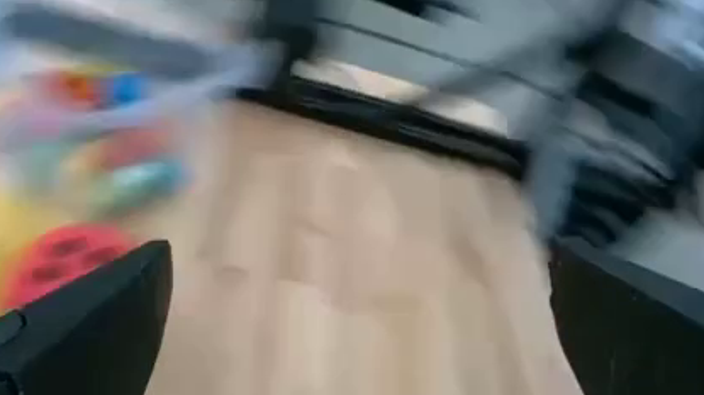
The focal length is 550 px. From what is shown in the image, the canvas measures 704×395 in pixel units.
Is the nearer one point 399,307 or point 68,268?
point 68,268

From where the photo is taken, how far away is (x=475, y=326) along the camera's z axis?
58.1cm

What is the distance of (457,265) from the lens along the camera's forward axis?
0.636m

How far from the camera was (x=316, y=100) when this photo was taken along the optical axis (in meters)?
0.746

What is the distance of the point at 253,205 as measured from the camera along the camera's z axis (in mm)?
596

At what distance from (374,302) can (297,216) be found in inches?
4.96

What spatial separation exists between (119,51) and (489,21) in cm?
295.8

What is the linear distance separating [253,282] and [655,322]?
469 mm

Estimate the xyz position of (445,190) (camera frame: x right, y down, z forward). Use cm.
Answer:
(12.0, -1.0, 73.0)

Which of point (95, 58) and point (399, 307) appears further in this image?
point (95, 58)

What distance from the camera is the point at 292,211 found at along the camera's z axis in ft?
2.001

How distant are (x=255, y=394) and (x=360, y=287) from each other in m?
0.160

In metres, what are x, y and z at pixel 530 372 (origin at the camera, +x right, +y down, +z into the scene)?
(0.173, 0.170, 0.564)

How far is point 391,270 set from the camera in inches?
23.48

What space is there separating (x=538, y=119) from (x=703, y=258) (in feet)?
6.732

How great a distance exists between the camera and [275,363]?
473 mm

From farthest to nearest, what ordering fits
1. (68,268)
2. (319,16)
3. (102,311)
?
(319,16) → (68,268) → (102,311)

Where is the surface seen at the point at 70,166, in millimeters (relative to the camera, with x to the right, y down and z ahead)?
(-290, -31, 542)

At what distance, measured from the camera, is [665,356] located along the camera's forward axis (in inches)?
3.08

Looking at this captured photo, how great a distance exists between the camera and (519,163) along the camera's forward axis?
80.3cm

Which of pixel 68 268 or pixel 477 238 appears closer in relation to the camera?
pixel 68 268

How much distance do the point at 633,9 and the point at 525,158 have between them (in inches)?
9.26

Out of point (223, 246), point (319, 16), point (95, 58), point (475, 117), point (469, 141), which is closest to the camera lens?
point (223, 246)
